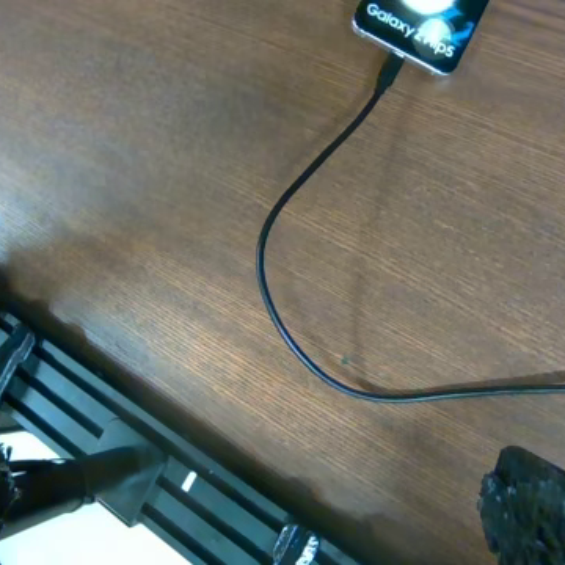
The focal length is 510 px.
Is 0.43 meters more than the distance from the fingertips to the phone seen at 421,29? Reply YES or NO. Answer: YES
